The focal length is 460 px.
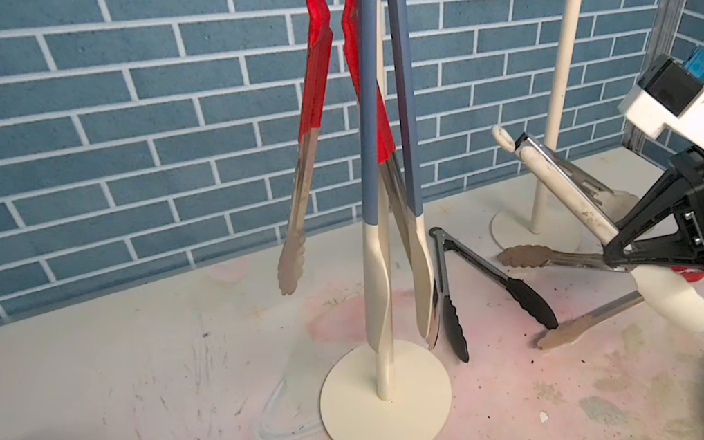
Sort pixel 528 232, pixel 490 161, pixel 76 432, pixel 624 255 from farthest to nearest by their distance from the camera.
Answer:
pixel 490 161, pixel 528 232, pixel 76 432, pixel 624 255

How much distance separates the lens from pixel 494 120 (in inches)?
31.56

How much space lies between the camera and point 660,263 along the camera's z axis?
0.315 metres

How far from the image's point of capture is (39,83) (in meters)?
0.579

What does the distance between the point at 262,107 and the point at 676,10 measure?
0.774 meters

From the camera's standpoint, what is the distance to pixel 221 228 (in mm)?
738

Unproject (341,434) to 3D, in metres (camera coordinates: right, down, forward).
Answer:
(-0.005, 0.197, 0.473)

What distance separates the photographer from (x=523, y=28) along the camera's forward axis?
2.362ft

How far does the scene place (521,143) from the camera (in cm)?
34.2

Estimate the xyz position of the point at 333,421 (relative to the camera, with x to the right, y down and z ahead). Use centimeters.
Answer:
(-1.3, 19.0, 48.7)

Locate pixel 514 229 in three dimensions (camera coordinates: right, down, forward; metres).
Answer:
(0.254, 0.015, 0.689)

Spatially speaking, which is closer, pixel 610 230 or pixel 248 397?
pixel 610 230

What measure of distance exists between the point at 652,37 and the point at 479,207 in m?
0.513

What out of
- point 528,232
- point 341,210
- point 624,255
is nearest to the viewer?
point 624,255

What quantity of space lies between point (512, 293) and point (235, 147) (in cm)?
41.6

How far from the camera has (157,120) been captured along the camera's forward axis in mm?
633

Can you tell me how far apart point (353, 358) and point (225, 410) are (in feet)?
0.444

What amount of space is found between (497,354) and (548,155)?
10.65 inches

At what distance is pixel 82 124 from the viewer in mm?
612

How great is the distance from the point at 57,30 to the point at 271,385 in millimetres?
411

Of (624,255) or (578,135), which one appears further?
(578,135)

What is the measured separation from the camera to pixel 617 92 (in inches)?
34.15
